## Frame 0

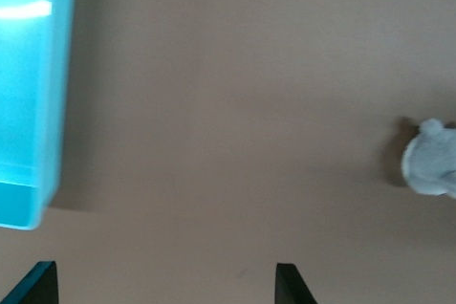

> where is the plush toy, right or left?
Right
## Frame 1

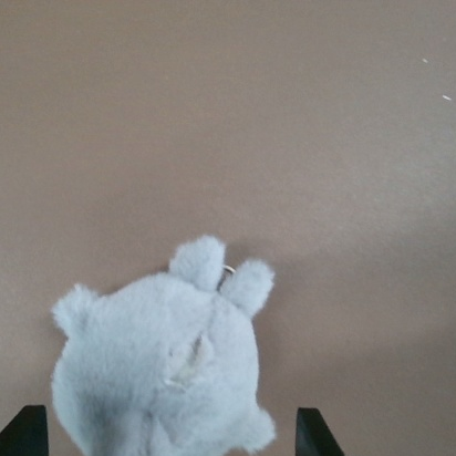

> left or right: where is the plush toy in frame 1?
Left
